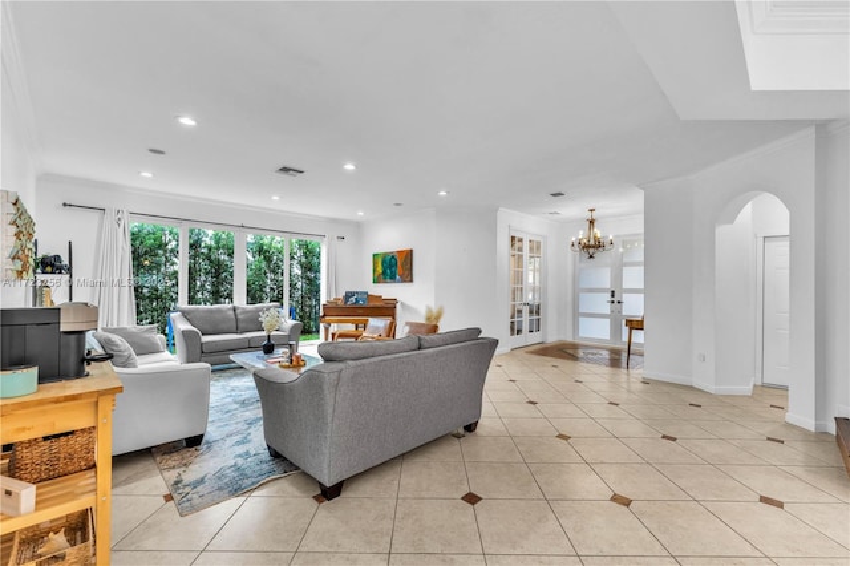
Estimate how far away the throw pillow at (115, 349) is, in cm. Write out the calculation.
Endpoints: (101, 330), (128, 368)
True span ≈ 37.2 cm
Apparent span = √((128 - 101)² + (368 - 330)²) = 47 px
Focal length ≈ 360 px
Distance = focal length × true span / apparent span = 360 × 37.2 / 47 = 284.9 cm
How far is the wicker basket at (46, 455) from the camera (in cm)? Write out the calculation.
Endpoints: (8, 466), (95, 448)
True span ≈ 36.4 cm
Apparent span = √((95 - 8)² + (466 - 448)²) = 89 px
Distance = focal length × true span / apparent span = 360 × 36.4 / 89 = 147.2 cm
